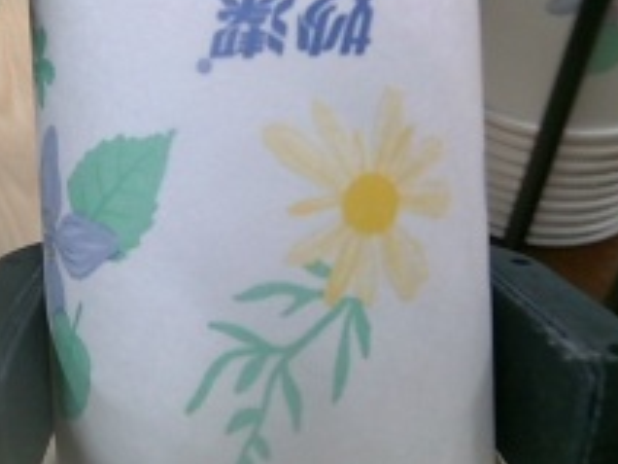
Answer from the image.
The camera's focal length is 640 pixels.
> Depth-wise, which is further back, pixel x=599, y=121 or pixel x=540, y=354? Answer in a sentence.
My answer is pixel x=599, y=121.
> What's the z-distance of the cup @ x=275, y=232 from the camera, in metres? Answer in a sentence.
That's 0.054 m.
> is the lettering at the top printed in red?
No, it's blue.
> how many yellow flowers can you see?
There is one yellow flower.
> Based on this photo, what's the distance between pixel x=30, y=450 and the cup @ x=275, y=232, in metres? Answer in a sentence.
My estimate is 0.036 m.
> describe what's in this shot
A white item printed with a yellow flower, green leaves and blue Chinese characters sits between two dark gripper fingers, with a stack of white cups behind it on the right.
